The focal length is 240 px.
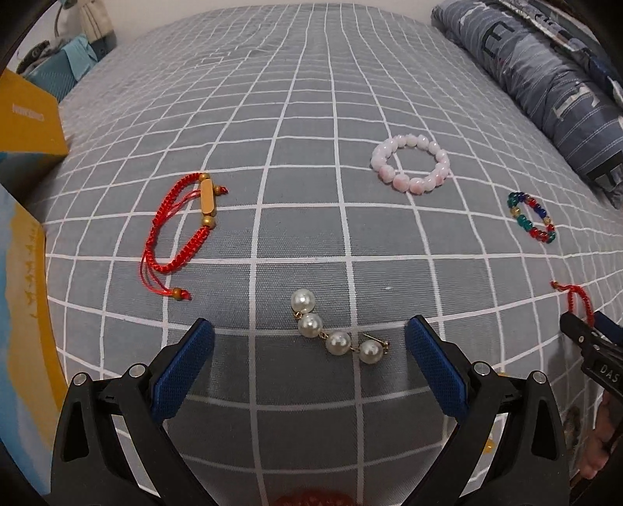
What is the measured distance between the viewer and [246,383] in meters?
0.10

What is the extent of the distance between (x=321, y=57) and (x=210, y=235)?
0.39 m

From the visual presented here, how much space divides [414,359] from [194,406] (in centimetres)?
11.3

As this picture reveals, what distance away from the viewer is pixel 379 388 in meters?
0.10

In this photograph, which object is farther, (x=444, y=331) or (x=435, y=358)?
(x=444, y=331)

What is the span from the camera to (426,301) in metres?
0.12

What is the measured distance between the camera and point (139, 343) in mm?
101

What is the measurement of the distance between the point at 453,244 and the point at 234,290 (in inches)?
5.30

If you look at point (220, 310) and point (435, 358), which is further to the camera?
point (220, 310)

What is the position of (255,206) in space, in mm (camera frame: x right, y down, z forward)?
(-33, -30, 141)

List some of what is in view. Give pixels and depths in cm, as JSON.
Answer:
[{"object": "checked bedsheet", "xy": [311, 155], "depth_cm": 16.6}]

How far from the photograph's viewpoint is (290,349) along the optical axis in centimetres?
10.7

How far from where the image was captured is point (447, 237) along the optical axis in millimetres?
137

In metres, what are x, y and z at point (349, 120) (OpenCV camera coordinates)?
(0.037, -0.126, 0.196)

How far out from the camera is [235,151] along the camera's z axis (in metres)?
0.17

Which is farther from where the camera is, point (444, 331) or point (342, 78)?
point (342, 78)

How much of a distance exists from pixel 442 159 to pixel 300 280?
0.504 ft

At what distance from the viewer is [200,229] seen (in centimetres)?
12.6
